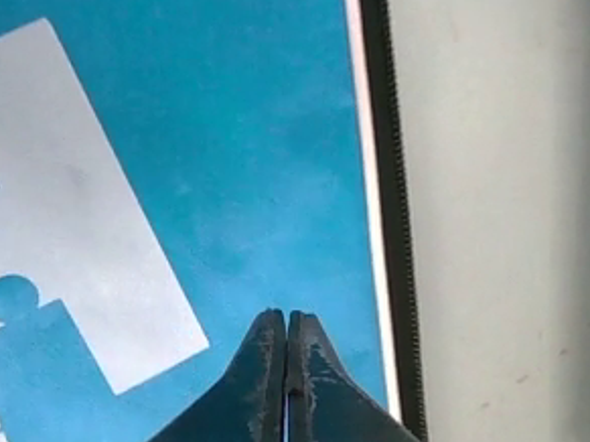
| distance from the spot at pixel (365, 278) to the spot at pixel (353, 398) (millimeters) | 86 |
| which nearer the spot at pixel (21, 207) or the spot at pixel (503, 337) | spot at pixel (21, 207) |
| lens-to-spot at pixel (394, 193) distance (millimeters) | 189 |
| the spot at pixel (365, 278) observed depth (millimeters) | 187 |
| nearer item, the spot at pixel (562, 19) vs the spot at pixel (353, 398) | spot at pixel (353, 398) |
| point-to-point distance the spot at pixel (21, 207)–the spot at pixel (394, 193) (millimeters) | 84 |
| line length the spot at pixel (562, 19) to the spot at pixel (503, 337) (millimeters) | 92 |
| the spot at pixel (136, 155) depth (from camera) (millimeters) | 172 |
